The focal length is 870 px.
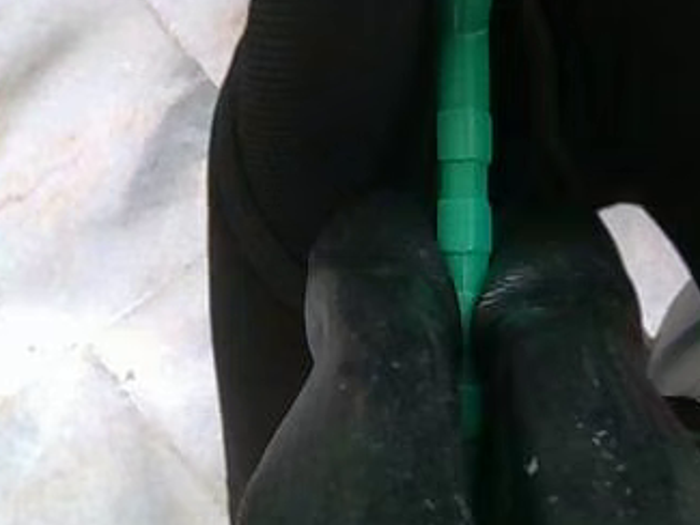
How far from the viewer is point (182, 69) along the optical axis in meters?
0.964

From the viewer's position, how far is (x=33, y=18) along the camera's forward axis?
997 millimetres

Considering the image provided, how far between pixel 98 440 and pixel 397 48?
2.534 ft

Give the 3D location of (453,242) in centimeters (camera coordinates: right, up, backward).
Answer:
(1.0, 0.2, -8.3)

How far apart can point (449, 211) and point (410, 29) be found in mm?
20

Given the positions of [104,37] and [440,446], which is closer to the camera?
[440,446]

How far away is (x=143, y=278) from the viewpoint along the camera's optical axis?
2.868 ft

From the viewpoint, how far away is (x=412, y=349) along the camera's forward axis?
6.7cm

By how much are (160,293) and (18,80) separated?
308 millimetres

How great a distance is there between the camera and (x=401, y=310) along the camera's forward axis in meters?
0.072

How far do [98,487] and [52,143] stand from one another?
37.1 centimetres

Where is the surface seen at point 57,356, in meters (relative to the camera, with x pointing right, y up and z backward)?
(-0.278, -0.089, -0.835)

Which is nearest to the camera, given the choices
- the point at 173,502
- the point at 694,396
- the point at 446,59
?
the point at 446,59

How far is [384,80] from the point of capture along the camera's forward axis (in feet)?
0.300

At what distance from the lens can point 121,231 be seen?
894mm

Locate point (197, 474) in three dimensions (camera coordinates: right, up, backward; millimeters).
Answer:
(-139, -194, -799)

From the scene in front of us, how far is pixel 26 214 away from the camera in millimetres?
899

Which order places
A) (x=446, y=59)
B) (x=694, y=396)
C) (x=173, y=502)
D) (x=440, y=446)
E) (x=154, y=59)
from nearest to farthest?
(x=440, y=446) → (x=446, y=59) → (x=694, y=396) → (x=173, y=502) → (x=154, y=59)

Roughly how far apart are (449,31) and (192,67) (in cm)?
91.6

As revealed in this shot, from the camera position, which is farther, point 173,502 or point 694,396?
point 173,502

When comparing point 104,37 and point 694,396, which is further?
point 104,37

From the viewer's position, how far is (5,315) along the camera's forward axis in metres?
0.852

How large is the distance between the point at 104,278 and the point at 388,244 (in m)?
0.828
